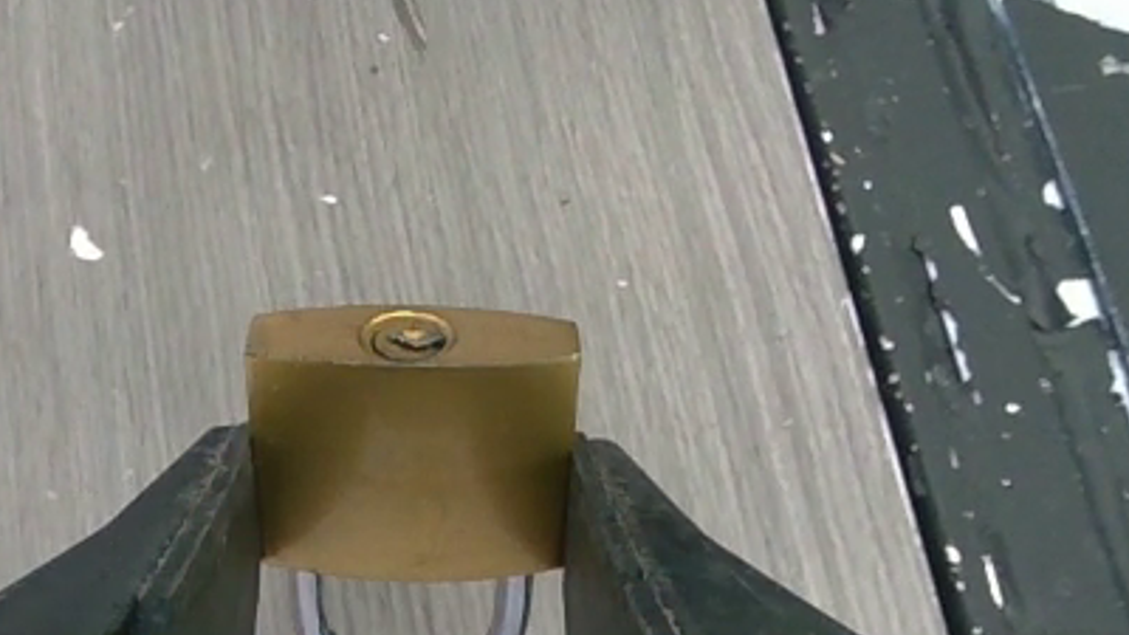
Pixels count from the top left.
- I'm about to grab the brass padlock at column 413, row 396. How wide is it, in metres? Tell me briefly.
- In reality, the brass padlock at column 413, row 396 is 0.036 metres wide.
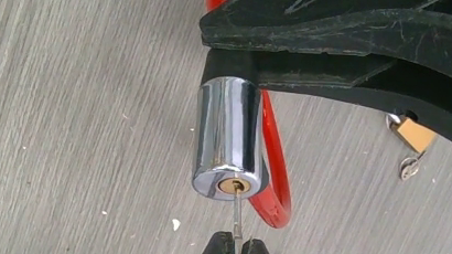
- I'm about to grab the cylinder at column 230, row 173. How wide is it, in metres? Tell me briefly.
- In reality, the cylinder at column 230, row 173 is 0.022 metres wide.
